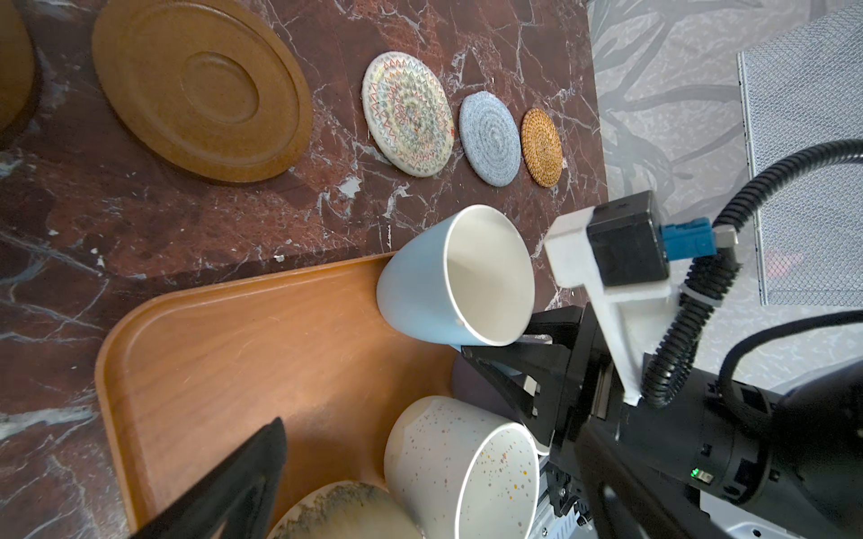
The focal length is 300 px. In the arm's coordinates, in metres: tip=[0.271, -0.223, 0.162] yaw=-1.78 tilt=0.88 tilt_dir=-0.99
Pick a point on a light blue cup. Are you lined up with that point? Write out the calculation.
Light blue cup: pixel (433, 302)
Where the gripper would land if it went straight down: (285, 368)
Offset right in the image ≈ 0.061 m
Offset up in the image ≈ 0.042 m
Image right, in the arm's axes = (cos(yaw), sin(yaw)) = (cos(-1.78), sin(-1.78)) = (-0.208, -0.978)
Image up, in the arm's axes = (-sin(yaw), cos(yaw)) = (0.978, -0.208)
Move = offset right × image right + offset up × image up = 0.061 × (-0.208, -0.978) + 0.042 × (0.978, -0.208) = (0.028, -0.068) m
New position = tip + move = (0.271, -0.223) + (0.028, -0.068) = (0.299, -0.291) m
Length of the move = √(0.028² + (-0.068)²) = 0.074 m
Lined up (within 0.02 m)? 0.074 ≥ 0.02, so no
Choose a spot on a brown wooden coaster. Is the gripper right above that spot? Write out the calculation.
Brown wooden coaster: pixel (202, 79)
Where the gripper would land if it went straight down: (285, 368)
Offset right in the image ≈ -0.056 m
Offset up in the image ≈ 0.167 m
Image right, in the arm's axes = (cos(yaw), sin(yaw)) = (cos(-1.78), sin(-1.78)) = (-0.208, -0.978)
Image up, in the arm's axes = (-sin(yaw), cos(yaw)) = (0.978, -0.208)
Move = offset right × image right + offset up × image up = -0.056 × (-0.208, -0.978) + 0.167 × (0.978, -0.208) = (0.175, 0.020) m
New position = tip + move = (0.271, -0.223) + (0.175, 0.020) = (0.446, -0.203) m
Length of the move = √(0.175² + 0.020²) = 0.176 m
Lined up (within 0.02 m)? 0.176 ≥ 0.02, so no
